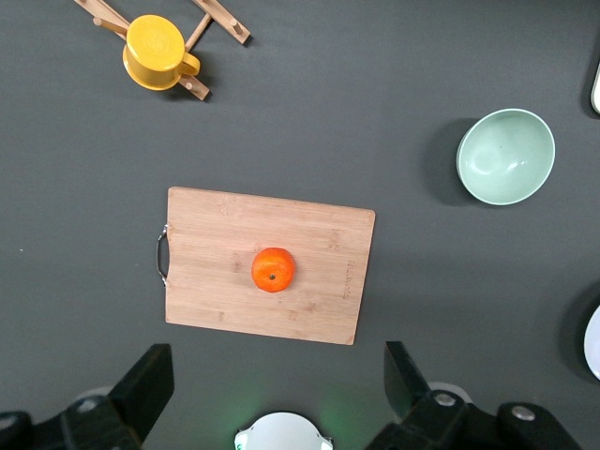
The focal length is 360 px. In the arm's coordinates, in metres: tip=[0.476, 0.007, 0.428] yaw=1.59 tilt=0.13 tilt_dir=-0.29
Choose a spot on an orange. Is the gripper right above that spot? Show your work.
Orange: pixel (274, 266)
Where the gripper would land: (307, 211)
Gap right in the image ≈ -0.049 m
Gap up in the image ≈ -0.075 m
Image right, in the arm's axes = (cos(yaw), sin(yaw)) = (cos(1.59), sin(1.59)) = (-0.019, 1.000)
Image up, in the arm's axes = (-sin(yaw), cos(yaw)) = (-1.000, -0.019)
Move = gap right * image right + gap up * image up = -0.049 * (-0.019, 1.000) + (-0.075) * (-1.000, -0.019) = (0.076, -0.048) m
Goal = tip + move = (0.476, 0.007) + (0.076, -0.048) = (0.552, -0.041) m
Length of the move = sqrt(0.076^2 + (-0.048)^2) = 0.090 m
Lined up (within 0.02 m)? 0.090 >= 0.02, so no
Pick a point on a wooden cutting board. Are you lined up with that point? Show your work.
Wooden cutting board: pixel (217, 230)
Where the gripper would land: (307, 211)
Gap right in the image ≈ -0.145 m
Gap up in the image ≈ -0.029 m
Image right, in the arm's axes = (cos(yaw), sin(yaw)) = (cos(1.59), sin(1.59)) = (-0.019, 1.000)
Image up, in the arm's axes = (-sin(yaw), cos(yaw)) = (-1.000, -0.019)
Move = gap right * image right + gap up * image up = -0.145 * (-0.019, 1.000) + (-0.029) * (-1.000, -0.019) = (0.032, -0.144) m
Goal = tip + move = (0.476, 0.007) + (0.032, -0.144) = (0.508, -0.137) m
Length of the move = sqrt(0.032^2 + (-0.144)^2) = 0.148 m
Lined up (within 0.02 m)? 0.148 >= 0.02, so no
